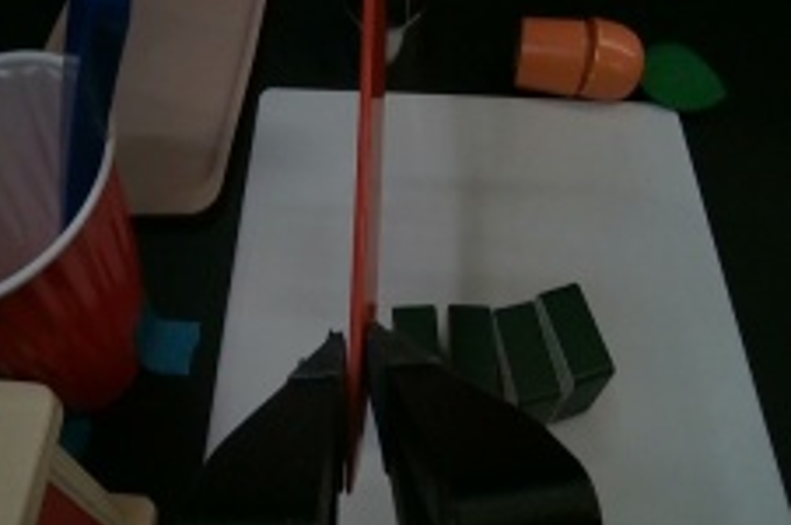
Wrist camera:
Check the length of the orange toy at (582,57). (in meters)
0.074 m, roughly.
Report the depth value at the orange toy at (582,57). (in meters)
The camera is 0.329 m from the orange toy at (582,57).
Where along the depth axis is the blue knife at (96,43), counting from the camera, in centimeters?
17.3 cm, roughly.
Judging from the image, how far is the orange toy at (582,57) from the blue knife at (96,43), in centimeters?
Just about 27.7 cm.
